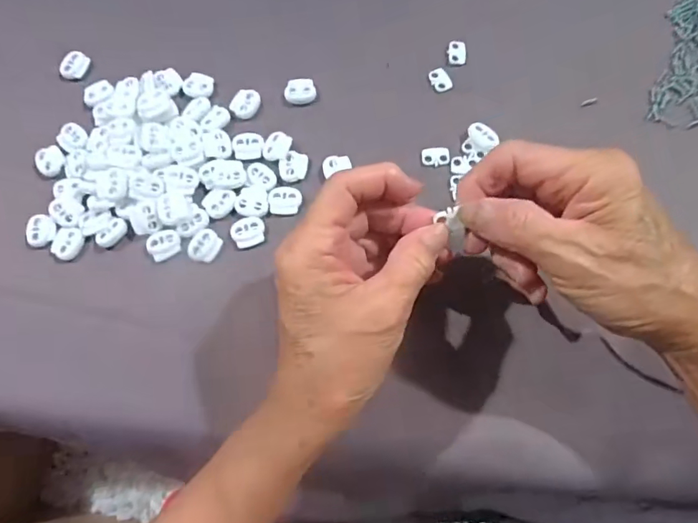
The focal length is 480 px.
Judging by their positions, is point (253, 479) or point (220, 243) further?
point (220, 243)

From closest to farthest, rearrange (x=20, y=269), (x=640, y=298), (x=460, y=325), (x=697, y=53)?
(x=640, y=298) → (x=460, y=325) → (x=697, y=53) → (x=20, y=269)

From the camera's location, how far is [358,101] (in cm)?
76.0

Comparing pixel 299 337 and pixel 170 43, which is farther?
pixel 170 43

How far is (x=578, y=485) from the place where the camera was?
0.279 meters

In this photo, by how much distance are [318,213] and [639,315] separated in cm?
14.4

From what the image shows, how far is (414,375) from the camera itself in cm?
30.5

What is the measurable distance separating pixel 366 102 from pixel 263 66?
0.545 feet

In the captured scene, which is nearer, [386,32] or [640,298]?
[640,298]

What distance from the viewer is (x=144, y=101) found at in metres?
0.336

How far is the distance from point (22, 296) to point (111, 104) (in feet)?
0.657

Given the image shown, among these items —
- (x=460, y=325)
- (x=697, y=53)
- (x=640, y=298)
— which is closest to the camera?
(x=640, y=298)

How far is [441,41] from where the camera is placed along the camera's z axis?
0.706 meters

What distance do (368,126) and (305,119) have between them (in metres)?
0.102

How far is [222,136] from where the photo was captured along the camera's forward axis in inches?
13.21

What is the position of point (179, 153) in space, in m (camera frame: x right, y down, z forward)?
(-0.114, -0.073, 0.326)

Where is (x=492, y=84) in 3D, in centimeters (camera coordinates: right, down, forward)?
(20.7, -25.5, 69.4)

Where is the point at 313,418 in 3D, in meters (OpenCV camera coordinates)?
(-0.016, 0.070, 0.217)

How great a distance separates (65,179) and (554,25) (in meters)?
0.594

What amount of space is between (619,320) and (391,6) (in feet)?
2.086

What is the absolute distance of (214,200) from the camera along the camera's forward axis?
323mm

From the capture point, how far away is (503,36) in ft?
2.173

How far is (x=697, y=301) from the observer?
0.201m
